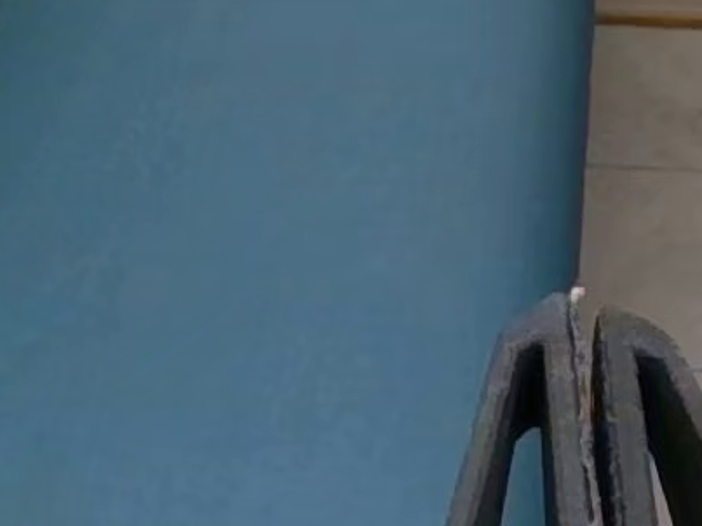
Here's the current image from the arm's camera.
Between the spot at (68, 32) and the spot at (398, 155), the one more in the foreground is the spot at (398, 155).
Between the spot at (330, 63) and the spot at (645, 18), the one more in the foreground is the spot at (330, 63).
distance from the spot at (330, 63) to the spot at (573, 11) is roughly 19 cm
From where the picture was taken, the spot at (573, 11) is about 85 cm away.
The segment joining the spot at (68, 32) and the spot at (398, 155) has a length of 30 cm.
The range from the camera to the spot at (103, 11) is 90 cm.
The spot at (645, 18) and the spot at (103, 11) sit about 95 cm from each other.
